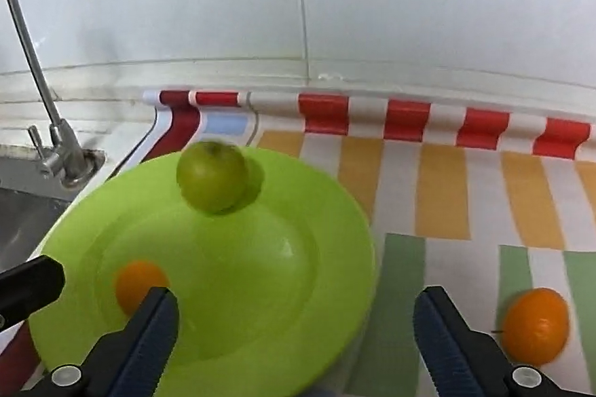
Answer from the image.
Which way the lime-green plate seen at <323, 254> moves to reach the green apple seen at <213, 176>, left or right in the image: left.
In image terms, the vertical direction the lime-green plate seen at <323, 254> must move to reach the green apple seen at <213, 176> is up.
